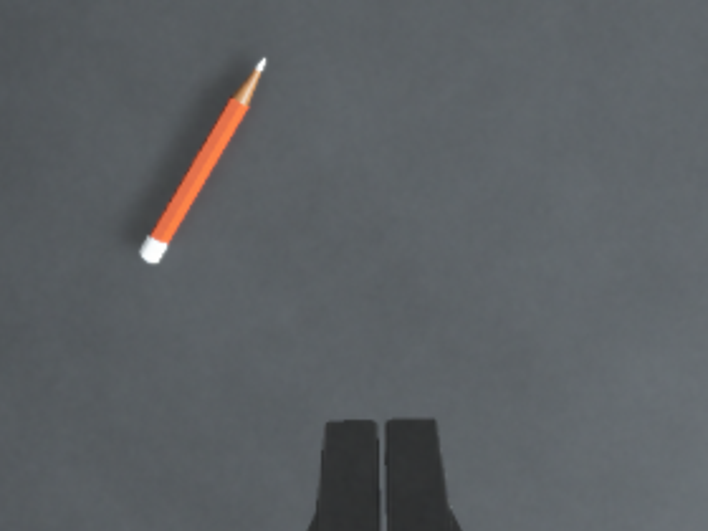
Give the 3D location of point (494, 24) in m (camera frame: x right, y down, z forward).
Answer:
(0.058, -0.099, 0.377)

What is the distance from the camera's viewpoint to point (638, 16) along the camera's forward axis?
0.363 m

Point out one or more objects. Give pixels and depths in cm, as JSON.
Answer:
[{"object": "pencil", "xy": [201, 168], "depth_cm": 40.6}]

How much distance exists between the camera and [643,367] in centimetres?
38.3

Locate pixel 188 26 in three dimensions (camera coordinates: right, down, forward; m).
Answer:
(-0.072, -0.105, 0.407)

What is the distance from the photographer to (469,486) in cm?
40.9

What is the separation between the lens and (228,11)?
402 millimetres

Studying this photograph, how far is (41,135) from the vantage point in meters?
0.431

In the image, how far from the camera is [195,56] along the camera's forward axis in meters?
0.408

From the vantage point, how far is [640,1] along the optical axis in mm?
362

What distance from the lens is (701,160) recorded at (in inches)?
14.40
